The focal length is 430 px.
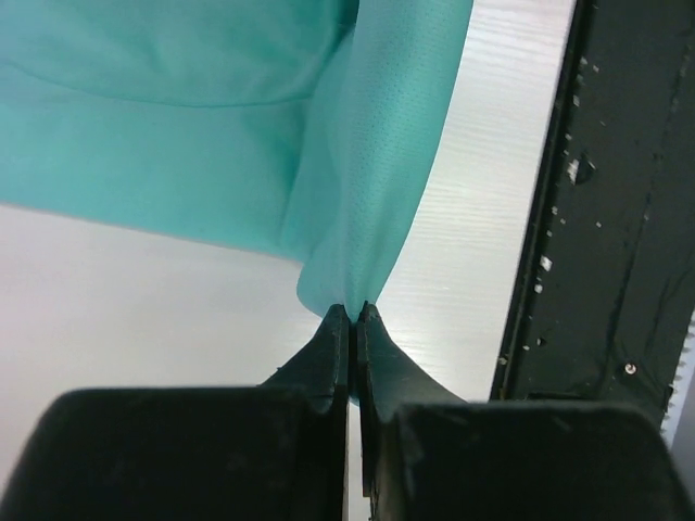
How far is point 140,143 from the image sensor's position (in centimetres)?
26.8

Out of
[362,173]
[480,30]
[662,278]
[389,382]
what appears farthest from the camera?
[662,278]

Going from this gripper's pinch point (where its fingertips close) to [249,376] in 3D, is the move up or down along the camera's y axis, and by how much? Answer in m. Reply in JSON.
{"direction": "down", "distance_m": 0.064}

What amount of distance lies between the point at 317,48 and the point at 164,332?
215 millimetres

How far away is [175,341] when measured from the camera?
298 mm

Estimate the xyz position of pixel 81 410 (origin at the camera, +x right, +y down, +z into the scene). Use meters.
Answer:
(-0.022, 0.012, 0.033)

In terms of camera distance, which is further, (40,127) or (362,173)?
(40,127)

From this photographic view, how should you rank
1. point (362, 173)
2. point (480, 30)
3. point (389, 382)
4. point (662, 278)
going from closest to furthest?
point (389, 382), point (362, 173), point (480, 30), point (662, 278)

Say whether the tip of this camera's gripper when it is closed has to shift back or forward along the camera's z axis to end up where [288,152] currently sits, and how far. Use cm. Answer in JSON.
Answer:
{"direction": "forward", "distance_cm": 12.3}

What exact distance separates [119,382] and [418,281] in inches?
8.90

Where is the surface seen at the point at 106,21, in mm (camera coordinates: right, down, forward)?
(-148, -145, 253)

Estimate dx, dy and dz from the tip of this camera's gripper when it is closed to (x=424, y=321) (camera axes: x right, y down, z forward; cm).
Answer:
(4.9, 2.4, 15.1)

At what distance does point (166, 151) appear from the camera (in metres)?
0.270

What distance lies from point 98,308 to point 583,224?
33.9 centimetres

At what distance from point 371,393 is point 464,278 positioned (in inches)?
9.13

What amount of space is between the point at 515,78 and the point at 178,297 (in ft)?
0.871

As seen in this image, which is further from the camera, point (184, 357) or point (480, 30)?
point (184, 357)

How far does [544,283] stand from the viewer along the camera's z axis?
0.968ft

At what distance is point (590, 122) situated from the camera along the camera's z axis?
272 millimetres

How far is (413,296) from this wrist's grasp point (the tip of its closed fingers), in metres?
0.153

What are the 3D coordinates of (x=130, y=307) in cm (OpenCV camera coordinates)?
(-15.4, 3.2, 29.2)

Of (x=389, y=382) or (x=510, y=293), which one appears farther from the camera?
(x=510, y=293)

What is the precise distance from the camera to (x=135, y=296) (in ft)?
0.953

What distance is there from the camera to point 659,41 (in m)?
0.261

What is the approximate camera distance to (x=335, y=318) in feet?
0.417

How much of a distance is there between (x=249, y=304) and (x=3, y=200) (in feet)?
0.567

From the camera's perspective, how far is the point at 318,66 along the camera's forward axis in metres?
0.259
